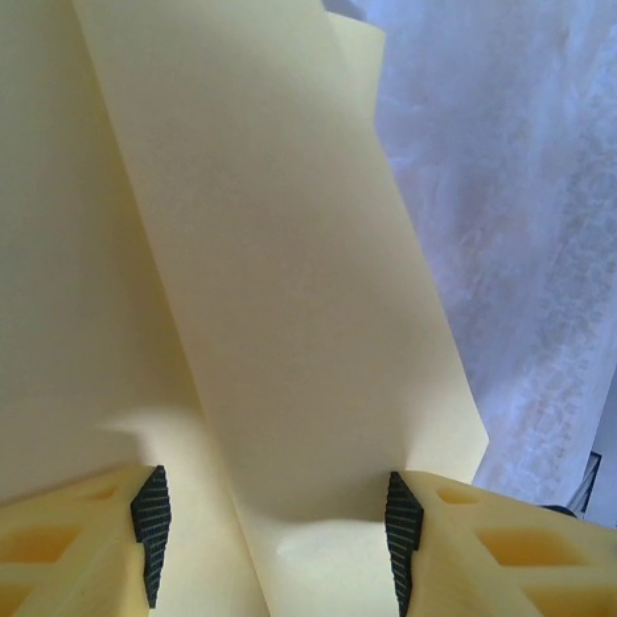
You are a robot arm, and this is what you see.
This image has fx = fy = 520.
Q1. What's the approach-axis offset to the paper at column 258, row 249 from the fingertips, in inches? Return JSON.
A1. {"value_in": 0.7}

